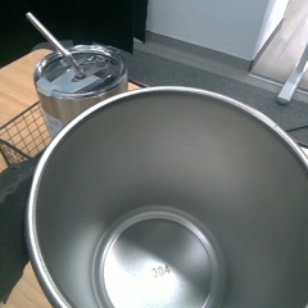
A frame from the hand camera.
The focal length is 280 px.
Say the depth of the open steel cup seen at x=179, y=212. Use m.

0.119 m.

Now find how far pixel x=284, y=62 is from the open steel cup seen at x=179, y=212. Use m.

2.047 m.

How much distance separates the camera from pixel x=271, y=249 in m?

0.090 m.

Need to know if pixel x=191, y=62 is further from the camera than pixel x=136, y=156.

Yes.

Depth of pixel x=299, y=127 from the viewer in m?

1.430 m.

